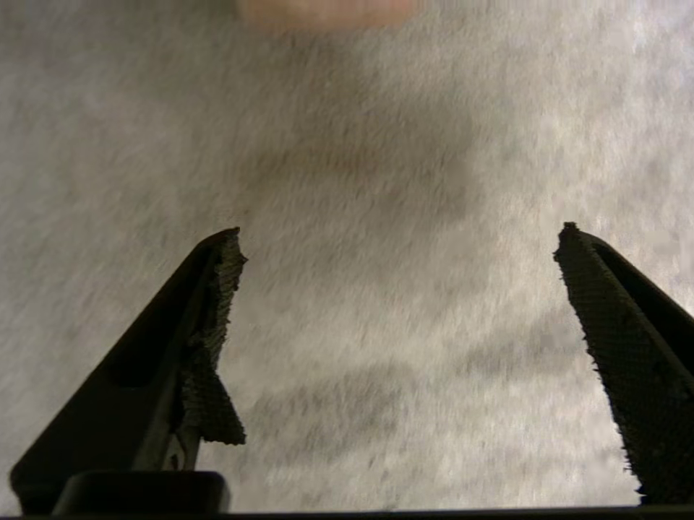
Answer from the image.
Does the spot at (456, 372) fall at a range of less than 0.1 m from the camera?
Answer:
no
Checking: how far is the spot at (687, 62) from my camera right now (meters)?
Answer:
0.144 m
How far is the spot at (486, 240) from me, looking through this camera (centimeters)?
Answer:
17.0 cm
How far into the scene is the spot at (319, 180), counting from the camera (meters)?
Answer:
0.144 m
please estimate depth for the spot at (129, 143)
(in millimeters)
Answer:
127 mm
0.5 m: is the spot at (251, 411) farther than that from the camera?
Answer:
no
